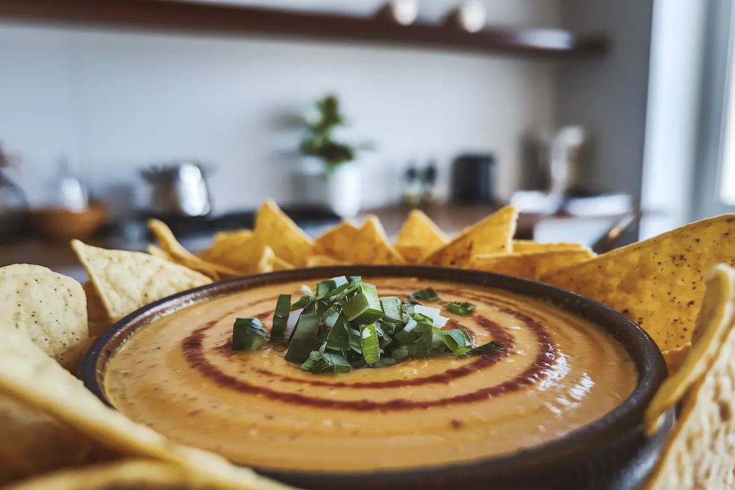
camera proximity the tortilla chip at column 133, row 278 vs the chopped green onion at column 326, row 363: chopped green onion
depth of the green onion garnish at column 360, row 328 (inches): 7.8
closer to viewer the point at column 520, row 411 vs the point at column 654, row 295: point at column 520, row 411
the point at column 367, row 308 depth from viewpoint (inches): 7.9
